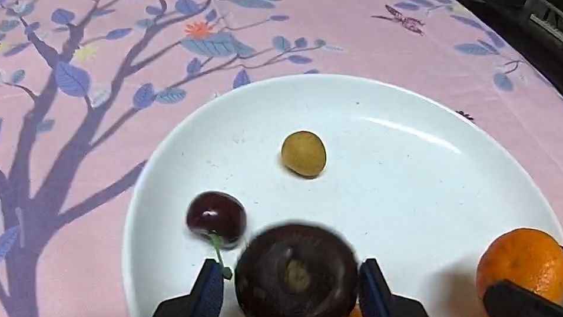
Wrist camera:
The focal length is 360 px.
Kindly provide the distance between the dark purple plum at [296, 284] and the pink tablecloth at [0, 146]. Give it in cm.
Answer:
About 23.5 centimetres apart.
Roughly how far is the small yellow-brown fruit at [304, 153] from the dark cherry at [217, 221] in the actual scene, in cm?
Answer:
Roughly 7.0 centimetres.
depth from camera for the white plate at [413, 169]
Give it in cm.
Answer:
Depth: 24.1 centimetres.
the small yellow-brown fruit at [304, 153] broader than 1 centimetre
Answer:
yes
